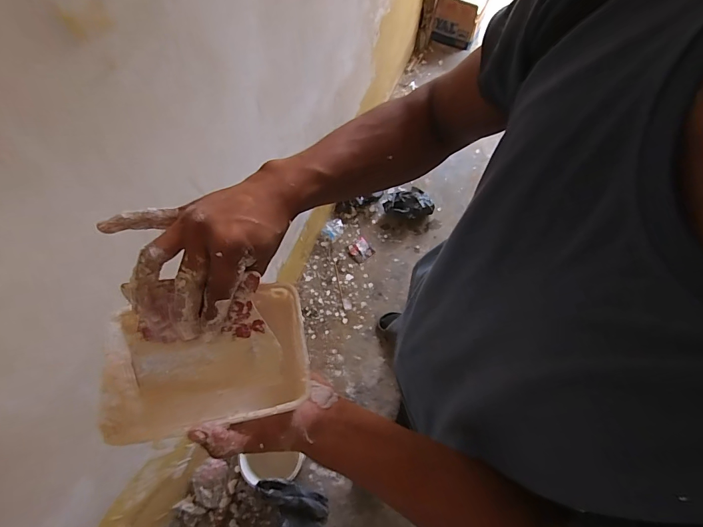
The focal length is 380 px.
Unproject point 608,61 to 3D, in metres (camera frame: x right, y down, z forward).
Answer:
(0.138, -0.108, 0.203)

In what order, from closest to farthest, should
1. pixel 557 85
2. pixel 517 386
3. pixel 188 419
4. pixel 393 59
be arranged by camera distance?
pixel 557 85 < pixel 517 386 < pixel 188 419 < pixel 393 59

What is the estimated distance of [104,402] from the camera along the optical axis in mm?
317

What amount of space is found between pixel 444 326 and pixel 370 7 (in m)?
1.10

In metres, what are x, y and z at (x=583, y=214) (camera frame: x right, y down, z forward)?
(0.132, -0.028, 0.216)

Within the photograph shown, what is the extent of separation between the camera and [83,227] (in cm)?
46.6

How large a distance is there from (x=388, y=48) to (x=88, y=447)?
64.29 inches

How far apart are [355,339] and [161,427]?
1.06m

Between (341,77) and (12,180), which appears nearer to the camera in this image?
(12,180)

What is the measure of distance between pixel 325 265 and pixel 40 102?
3.752 ft

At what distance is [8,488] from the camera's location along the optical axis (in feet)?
1.66

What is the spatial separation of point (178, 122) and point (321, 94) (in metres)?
0.56

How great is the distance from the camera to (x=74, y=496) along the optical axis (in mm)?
644

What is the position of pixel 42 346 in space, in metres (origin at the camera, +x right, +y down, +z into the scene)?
(-0.366, 0.098, 0.449)

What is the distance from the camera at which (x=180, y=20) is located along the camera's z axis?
0.45 m

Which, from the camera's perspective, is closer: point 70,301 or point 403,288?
point 70,301

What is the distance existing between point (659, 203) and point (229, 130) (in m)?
0.64

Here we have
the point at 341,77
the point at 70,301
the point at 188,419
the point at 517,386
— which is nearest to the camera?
the point at 517,386

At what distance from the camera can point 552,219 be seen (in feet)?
0.78

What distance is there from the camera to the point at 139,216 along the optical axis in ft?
1.01

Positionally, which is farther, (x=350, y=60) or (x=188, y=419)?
(x=350, y=60)

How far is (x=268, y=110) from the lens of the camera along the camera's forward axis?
2.562ft

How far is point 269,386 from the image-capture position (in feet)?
1.12
